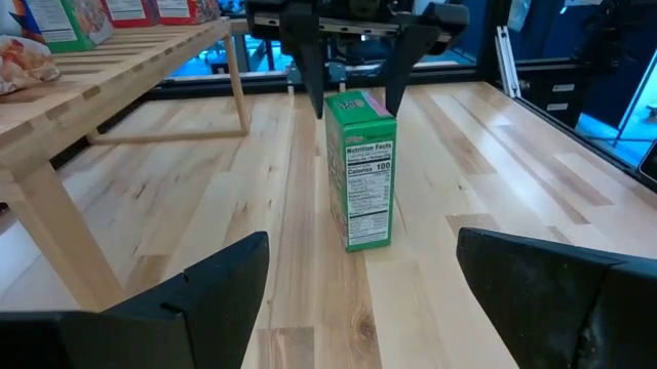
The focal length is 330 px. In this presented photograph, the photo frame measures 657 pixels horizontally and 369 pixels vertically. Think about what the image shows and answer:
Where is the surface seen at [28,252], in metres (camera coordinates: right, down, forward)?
(-0.316, 0.067, 0.343)

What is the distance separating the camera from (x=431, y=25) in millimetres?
290

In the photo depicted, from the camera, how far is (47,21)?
261 mm

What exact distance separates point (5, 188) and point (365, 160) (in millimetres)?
207

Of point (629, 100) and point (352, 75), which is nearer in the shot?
point (352, 75)

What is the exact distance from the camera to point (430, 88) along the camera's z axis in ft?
2.405

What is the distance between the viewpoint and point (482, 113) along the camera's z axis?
60.5cm

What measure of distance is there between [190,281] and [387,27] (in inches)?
11.24

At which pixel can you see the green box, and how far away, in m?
[366,175], 0.272 m

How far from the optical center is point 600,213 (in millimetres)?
351

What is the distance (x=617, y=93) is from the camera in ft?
7.874

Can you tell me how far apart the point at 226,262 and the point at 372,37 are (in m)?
0.276

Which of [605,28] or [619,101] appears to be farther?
[619,101]

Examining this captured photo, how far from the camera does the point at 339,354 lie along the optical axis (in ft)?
0.766

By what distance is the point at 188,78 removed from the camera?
774mm

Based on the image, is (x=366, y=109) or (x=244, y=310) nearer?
(x=244, y=310)

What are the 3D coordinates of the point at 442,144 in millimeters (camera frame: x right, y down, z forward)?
(171, -68, 509)

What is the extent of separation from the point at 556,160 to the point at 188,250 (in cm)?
47.6
